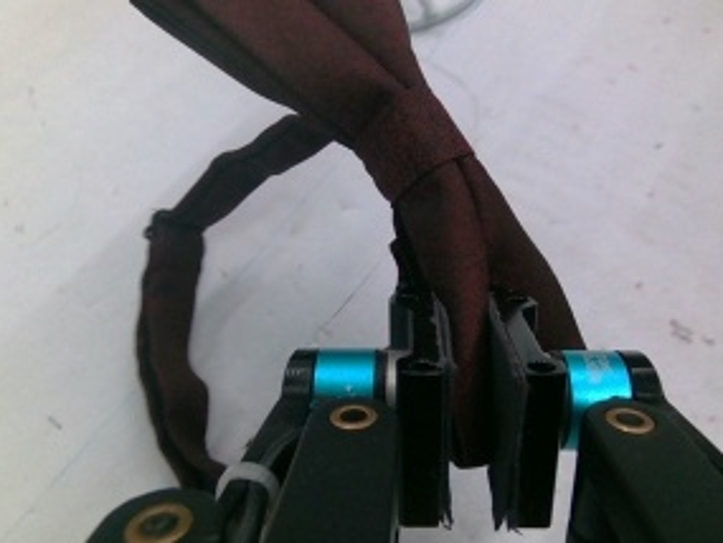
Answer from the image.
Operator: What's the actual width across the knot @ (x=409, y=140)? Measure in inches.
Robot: 0.6 in.
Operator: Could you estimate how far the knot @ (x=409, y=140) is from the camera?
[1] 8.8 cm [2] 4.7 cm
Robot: [1]
